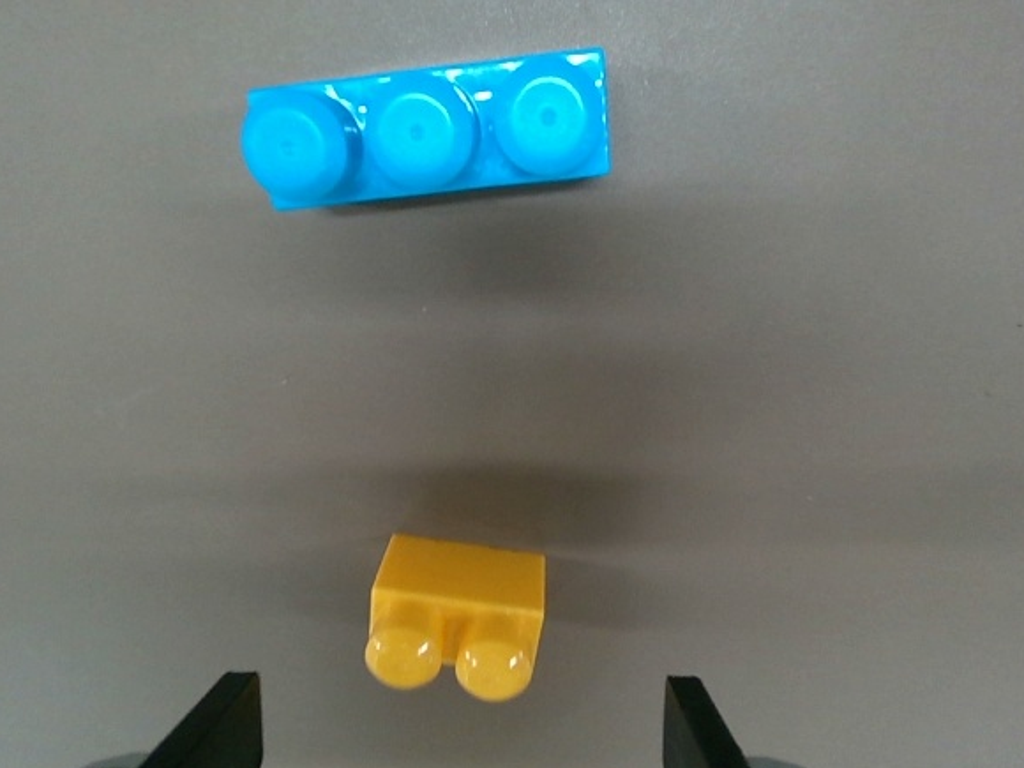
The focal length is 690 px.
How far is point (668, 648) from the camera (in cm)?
29.4
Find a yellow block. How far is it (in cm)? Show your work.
Location: (459, 608)
Opposite edges: (369, 607), (542, 631)
Size in the image = sqrt((542 - 369)**2 + (631 - 607)**2) = 175 px
True size ~ 6.2 cm
Depth = focal length * true size / size in the image = 690 * 6.2 / 175 = 24.4 cm
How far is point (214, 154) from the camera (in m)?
0.220
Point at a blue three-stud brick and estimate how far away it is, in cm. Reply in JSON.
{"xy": [428, 128], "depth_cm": 17.0}
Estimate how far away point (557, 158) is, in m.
0.172
